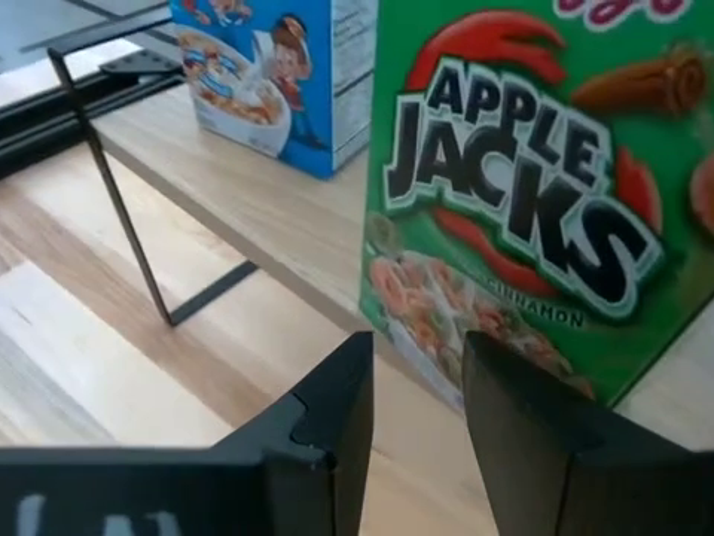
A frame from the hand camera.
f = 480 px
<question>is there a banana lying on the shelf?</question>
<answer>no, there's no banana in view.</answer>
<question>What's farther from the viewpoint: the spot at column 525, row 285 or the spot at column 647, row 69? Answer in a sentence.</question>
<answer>Between the spot at column 647, row 69 and the spot at column 525, row 285, the one that lies farther from the camera is the spot at column 525, row 285.</answer>
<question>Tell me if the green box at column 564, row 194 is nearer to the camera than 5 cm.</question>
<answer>Nope.</answer>
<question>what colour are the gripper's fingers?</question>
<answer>the gripper's fingers are black.</answer>
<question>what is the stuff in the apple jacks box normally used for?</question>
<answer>it's cereal, usually eaten for breakfast with milk.</answer>
